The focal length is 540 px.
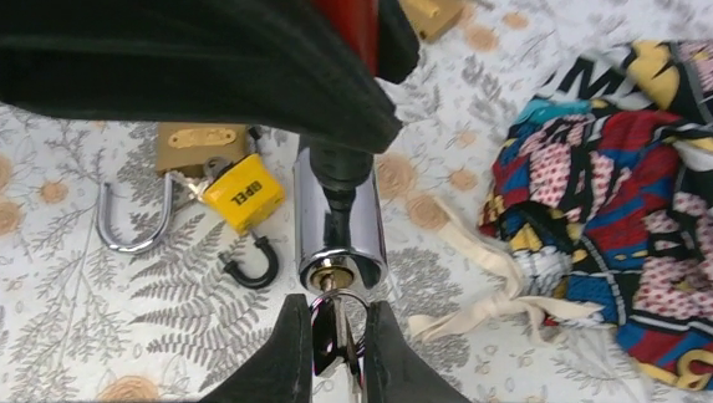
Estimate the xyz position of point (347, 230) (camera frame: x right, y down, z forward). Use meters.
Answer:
(-0.003, 0.008, 0.148)

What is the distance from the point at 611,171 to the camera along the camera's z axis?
319mm

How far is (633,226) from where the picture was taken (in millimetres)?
349

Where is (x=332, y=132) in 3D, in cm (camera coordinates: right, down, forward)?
(-0.5, -1.4, 11.6)

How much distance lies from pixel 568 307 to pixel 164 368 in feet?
0.83

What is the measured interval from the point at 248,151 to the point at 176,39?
31.2 centimetres

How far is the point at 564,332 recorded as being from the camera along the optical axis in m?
0.35

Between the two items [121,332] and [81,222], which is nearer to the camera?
[121,332]

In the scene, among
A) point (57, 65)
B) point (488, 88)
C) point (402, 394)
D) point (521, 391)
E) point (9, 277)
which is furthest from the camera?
point (488, 88)

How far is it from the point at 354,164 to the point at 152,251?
0.28 m

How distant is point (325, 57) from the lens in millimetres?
93

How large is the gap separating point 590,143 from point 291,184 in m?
0.20

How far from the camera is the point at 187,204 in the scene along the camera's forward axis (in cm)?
38.9

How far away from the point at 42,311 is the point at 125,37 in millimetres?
328

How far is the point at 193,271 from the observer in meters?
0.37

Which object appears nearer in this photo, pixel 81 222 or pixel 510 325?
pixel 510 325

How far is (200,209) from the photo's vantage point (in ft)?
1.28

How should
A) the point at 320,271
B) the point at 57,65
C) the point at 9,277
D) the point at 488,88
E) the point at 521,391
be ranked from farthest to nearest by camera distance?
the point at 488,88 > the point at 9,277 > the point at 521,391 > the point at 320,271 > the point at 57,65

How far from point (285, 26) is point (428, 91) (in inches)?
14.63

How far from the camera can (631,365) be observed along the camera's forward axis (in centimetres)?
34.2

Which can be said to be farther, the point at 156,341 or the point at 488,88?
the point at 488,88

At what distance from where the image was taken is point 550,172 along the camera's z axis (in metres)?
0.32

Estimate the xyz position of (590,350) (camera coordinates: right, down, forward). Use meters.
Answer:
(0.152, 0.097, 0.345)
